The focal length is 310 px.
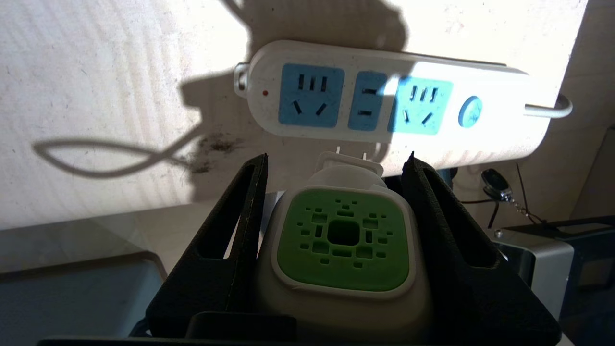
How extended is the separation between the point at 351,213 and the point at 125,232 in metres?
1.188

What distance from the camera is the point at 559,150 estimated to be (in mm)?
1095

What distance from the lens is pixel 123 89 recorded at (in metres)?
0.195

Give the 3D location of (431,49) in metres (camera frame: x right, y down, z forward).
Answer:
(0.081, -0.083, 0.204)

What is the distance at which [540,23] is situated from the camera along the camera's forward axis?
20.4 cm

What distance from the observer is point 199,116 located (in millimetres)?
209

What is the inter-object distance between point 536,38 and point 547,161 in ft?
3.784

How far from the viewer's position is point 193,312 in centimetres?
6.5

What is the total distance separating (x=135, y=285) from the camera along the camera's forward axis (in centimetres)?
99.7

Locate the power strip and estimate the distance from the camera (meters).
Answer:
[499, 120], 0.199 meters

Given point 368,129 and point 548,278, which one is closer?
point 368,129

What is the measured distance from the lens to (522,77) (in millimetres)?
190

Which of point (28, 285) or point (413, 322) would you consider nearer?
point (413, 322)

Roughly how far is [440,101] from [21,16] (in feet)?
0.793

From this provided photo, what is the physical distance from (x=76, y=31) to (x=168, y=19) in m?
0.052

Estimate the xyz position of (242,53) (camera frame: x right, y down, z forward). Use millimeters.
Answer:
(-40, -76, 192)

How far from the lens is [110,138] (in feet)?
0.685

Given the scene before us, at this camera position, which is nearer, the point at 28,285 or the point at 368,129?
the point at 368,129
